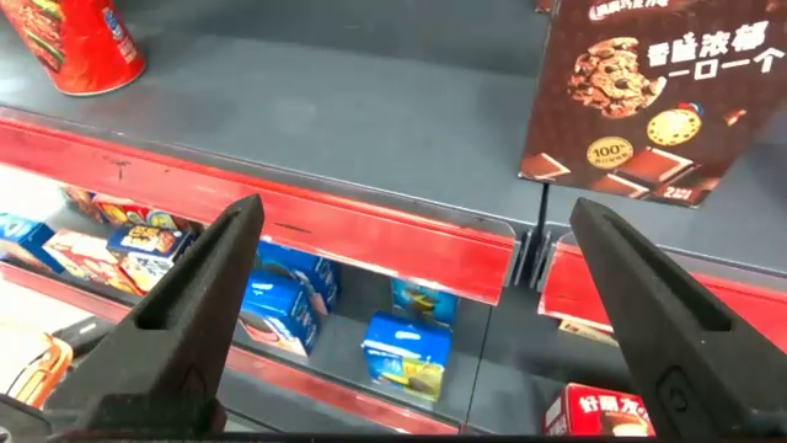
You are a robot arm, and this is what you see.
Before the grasp: does the waffle box located at x=406, y=345 fit within a 1.9 inches grip aperture?
Answer: no
In terms of depth, which comes first from the camera: the waffle box located at x=406, y=345 or the can?
Answer: the can
please estimate depth for the brown box located at x=662, y=84
Answer: about 6.2 inches
